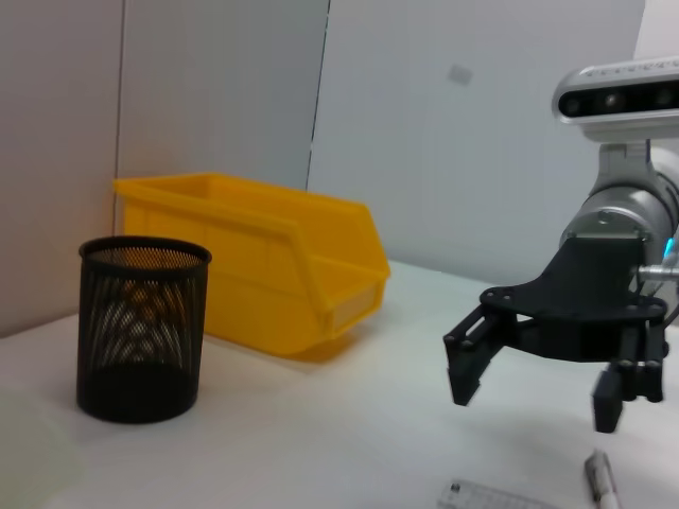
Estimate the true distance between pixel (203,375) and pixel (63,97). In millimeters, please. ~245 millimeters
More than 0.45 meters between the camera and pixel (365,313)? yes
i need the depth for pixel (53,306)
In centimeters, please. Pixel (53,306) sits about 55.2 centimeters away.
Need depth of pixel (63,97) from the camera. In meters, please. I'd say 0.513 meters.
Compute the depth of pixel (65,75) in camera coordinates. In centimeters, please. It's roughly 51.0 centimeters from the lens.
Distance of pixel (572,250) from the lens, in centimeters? 36.4 centimeters, roughly.
